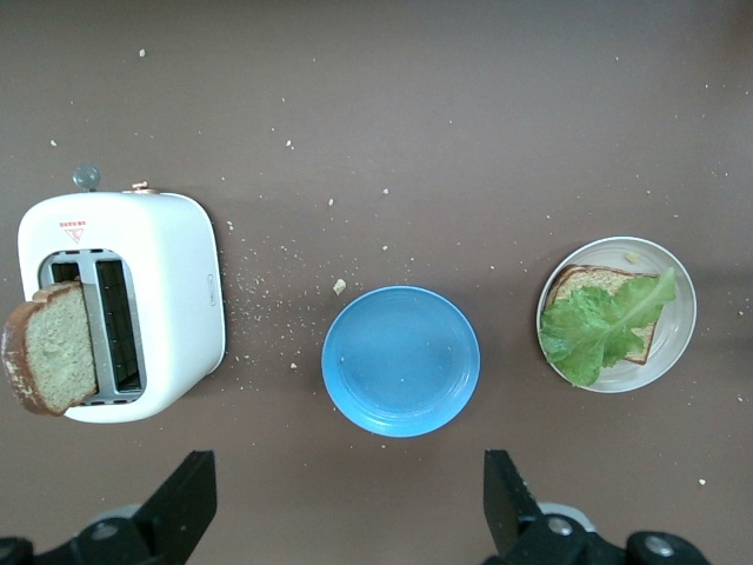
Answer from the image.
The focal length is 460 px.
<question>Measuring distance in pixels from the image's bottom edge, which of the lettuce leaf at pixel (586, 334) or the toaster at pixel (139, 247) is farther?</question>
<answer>the toaster</answer>
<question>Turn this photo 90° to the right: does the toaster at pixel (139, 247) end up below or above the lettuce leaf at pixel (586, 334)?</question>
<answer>above</answer>
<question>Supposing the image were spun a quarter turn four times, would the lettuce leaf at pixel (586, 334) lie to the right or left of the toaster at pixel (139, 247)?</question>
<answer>right</answer>
